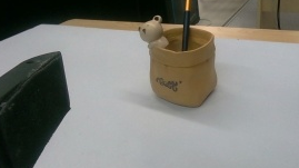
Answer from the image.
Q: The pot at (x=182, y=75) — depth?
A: 10.6 in
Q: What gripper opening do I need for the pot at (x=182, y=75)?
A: 3.0 in
